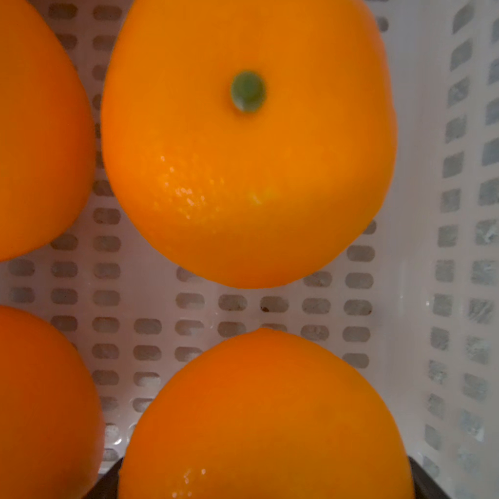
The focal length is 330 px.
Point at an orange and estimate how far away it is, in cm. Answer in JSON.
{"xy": [265, 458], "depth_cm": 6.5}
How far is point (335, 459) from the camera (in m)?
0.067
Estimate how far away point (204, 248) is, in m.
0.075
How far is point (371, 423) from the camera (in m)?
0.074
